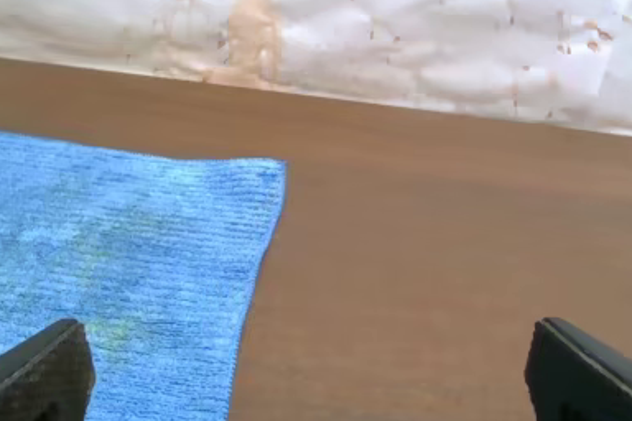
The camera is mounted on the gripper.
the cloth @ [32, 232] horizontal side vs hand: left
fingers to the cloth forward along the gripper's axis: 22.2 centimeters
